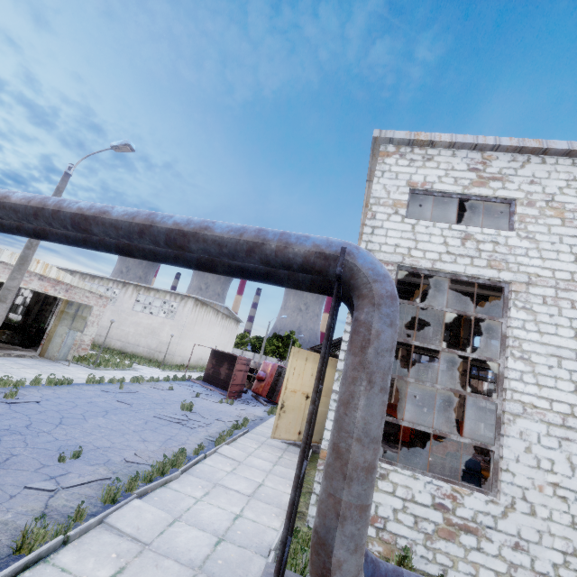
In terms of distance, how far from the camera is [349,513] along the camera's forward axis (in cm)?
302

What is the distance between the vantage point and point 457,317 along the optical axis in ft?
80.9

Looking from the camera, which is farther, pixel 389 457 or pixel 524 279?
pixel 389 457

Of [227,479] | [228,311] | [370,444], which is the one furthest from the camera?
[228,311]

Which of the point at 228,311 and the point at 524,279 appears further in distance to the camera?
the point at 228,311

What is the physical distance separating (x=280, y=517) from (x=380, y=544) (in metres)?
2.32

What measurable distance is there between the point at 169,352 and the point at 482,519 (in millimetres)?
30242

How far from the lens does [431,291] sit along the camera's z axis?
2123cm

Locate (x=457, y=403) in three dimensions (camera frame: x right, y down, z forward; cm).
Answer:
(1301, 885, 2220)

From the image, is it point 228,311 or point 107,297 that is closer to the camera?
point 107,297

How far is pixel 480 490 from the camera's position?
657 centimetres

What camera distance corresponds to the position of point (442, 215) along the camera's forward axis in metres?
12.8

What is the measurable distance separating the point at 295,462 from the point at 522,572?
687 cm

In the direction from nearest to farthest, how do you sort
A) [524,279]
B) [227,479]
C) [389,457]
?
[524,279] → [227,479] → [389,457]

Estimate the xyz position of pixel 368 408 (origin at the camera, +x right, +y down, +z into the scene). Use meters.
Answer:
(0.91, 1.37, 3.28)

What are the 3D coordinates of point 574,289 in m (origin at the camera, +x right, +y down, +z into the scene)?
(7.23, 0.03, 7.29)

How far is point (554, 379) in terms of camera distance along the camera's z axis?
269 inches

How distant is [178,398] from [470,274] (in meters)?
16.1

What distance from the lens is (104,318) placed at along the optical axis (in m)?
33.7

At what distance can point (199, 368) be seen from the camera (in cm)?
3309

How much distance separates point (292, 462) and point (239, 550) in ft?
19.6

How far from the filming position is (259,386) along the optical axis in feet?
77.7

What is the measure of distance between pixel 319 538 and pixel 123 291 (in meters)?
37.1
